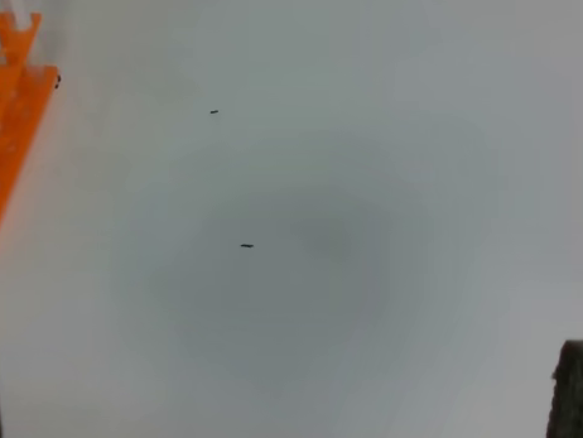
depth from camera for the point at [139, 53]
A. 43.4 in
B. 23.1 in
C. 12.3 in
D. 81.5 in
B. 23.1 in
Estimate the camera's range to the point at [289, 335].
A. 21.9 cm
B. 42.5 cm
B. 42.5 cm
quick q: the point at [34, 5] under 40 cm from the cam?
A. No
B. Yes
A. No
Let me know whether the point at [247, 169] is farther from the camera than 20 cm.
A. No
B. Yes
B. Yes
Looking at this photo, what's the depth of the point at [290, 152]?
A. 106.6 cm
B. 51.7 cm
B. 51.7 cm
